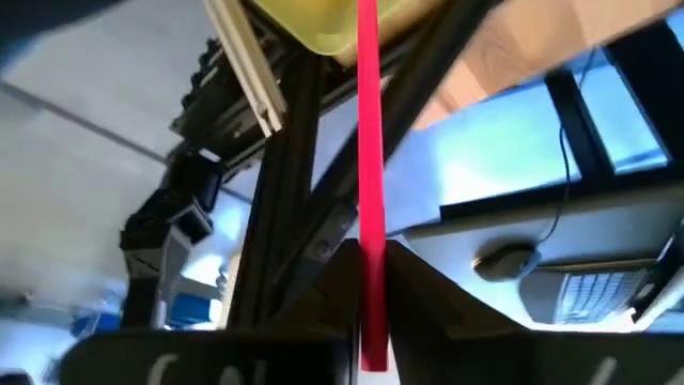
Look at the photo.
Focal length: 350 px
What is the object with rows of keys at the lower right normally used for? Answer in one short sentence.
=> It is used for typing text into a computer.
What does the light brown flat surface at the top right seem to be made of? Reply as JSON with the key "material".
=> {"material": "wood"}
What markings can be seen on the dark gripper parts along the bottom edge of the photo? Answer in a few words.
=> Short, pale, blurry marks
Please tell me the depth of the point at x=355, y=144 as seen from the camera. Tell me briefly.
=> It's 19.4 centimetres away.
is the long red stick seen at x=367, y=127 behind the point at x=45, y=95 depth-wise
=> no
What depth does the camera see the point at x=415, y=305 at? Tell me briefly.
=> It's about 7.3 centimetres away.
